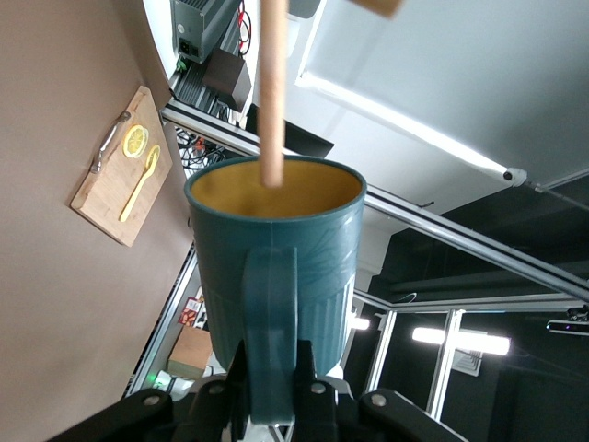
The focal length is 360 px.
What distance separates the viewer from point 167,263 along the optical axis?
145.6 cm

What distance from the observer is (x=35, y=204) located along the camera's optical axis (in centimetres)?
46.0

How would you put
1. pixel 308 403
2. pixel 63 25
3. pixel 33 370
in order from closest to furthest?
1. pixel 308 403
2. pixel 63 25
3. pixel 33 370

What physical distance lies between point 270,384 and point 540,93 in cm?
322.2

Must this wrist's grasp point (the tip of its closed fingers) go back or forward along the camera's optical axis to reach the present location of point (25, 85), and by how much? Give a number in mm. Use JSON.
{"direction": "forward", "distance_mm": 202}

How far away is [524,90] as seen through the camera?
262.3cm

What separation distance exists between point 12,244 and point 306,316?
0.47 meters

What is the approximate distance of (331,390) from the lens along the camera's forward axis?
117 mm

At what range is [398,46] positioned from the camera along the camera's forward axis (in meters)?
2.64

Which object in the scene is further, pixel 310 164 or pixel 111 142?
pixel 111 142

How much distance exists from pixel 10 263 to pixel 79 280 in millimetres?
240

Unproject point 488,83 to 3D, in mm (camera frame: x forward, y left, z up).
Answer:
(2670, -1441, 1068)

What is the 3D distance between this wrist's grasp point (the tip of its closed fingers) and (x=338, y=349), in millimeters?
31

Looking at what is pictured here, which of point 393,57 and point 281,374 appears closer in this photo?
point 281,374

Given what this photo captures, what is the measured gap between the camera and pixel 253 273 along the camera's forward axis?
0.395ft

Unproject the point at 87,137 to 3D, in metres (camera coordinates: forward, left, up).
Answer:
(0.518, 0.306, 0.128)

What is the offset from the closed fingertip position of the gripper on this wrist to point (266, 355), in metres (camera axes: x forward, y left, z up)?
(-0.043, 0.000, 0.018)

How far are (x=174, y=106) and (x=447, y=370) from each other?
129.9cm

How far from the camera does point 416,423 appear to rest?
0.10 metres

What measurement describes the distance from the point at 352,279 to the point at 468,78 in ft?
10.04

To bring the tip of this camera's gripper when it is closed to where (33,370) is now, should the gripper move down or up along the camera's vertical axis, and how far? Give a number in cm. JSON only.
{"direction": "down", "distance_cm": 20.6}

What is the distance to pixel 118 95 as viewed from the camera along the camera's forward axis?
55.4 cm

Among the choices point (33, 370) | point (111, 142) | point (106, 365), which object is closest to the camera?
point (111, 142)

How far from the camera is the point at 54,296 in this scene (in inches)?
24.29

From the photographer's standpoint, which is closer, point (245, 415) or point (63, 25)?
point (245, 415)

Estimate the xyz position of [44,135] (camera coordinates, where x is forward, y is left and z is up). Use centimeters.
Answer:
(42.5, 30.4, 10.7)

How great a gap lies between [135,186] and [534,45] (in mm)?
2665
